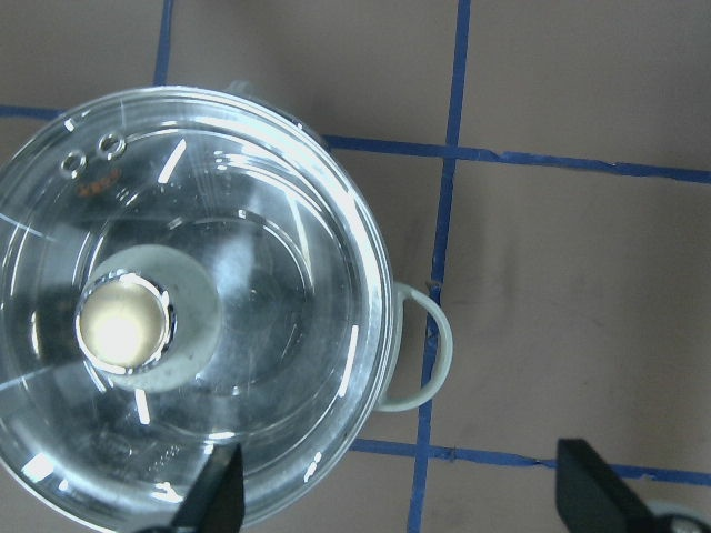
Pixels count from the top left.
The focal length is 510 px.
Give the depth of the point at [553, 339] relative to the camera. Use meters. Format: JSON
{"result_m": 0.41}
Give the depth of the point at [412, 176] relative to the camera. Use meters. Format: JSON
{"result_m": 0.41}
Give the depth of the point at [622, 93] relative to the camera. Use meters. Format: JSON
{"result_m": 0.41}
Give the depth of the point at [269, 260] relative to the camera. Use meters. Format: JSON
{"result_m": 0.37}
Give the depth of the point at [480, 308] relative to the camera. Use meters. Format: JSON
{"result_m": 0.41}
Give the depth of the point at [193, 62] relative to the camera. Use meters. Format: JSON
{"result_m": 0.42}
